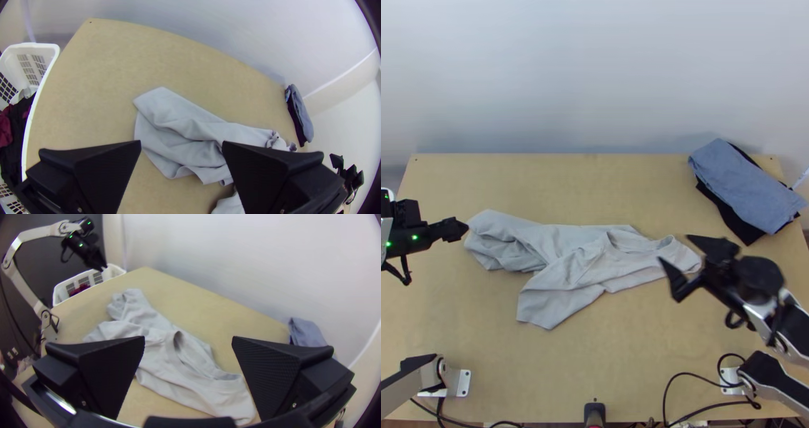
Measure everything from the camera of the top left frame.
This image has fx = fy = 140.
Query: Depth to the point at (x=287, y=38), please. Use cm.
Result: Looks like 40.9cm.
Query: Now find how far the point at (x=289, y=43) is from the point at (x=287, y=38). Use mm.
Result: They're about 38mm apart.
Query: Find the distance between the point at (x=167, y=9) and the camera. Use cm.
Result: Somewhere near 37.5cm.
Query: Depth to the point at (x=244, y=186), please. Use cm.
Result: The point at (x=244, y=186) sits about 7.0cm away.
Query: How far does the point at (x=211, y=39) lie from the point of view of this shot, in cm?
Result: 49.7cm or so.
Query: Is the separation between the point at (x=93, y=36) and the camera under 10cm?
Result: No.
